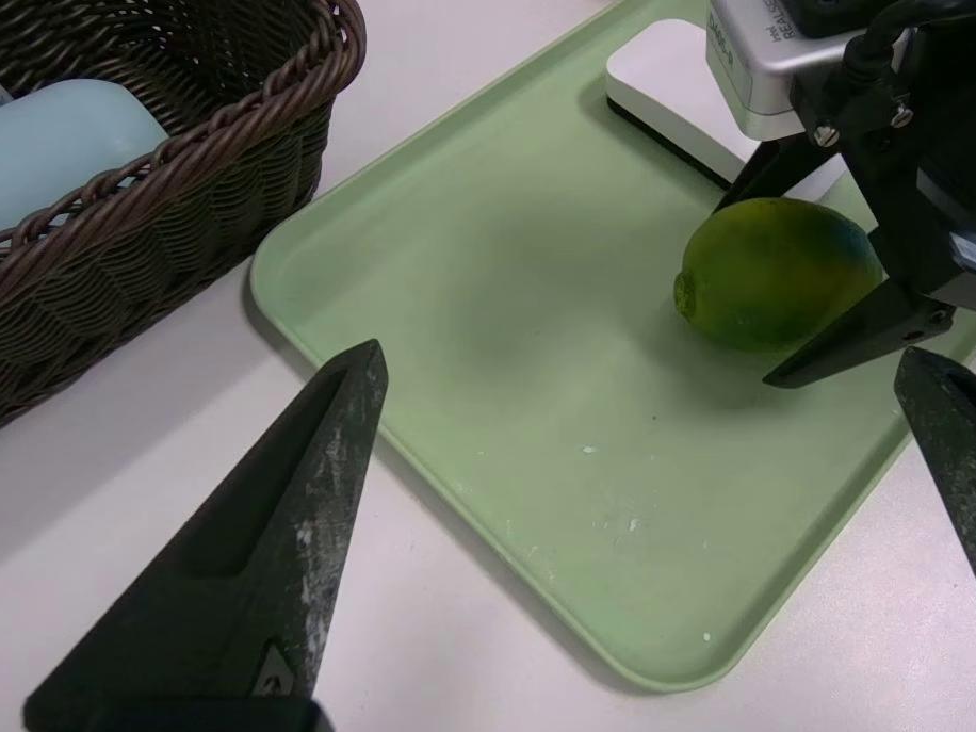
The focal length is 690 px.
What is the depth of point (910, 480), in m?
0.296
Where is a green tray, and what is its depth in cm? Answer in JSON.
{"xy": [660, 483], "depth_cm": 28.6}
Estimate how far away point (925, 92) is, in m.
0.209
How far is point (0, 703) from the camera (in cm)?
23.8
